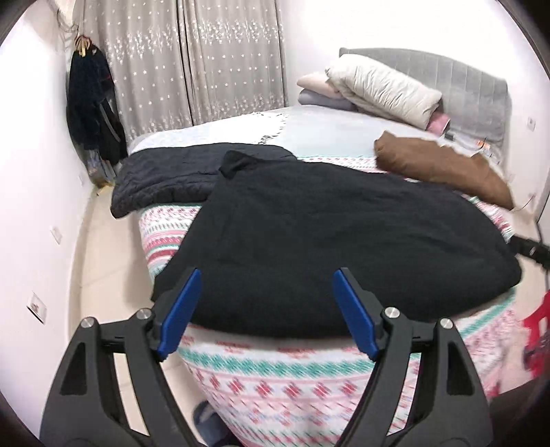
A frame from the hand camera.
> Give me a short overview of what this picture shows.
It shows a bedroom with white walls and a pale tiled floor, with several dark pieces of cloth laid out on a bed. Pillows are piled at the far end, and a patterned curtain hangs behind. Blue-grey gripper fingers reach in from the bottom edge.
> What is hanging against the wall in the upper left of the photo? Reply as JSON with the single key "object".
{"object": "dark clothing"}
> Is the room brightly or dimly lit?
Brightly lit
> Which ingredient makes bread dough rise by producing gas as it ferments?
Yeast
> Check if the grey curtain at column 186, row 62 is closer to camera than the bed at column 275, row 388. Return JSON.
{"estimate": false}
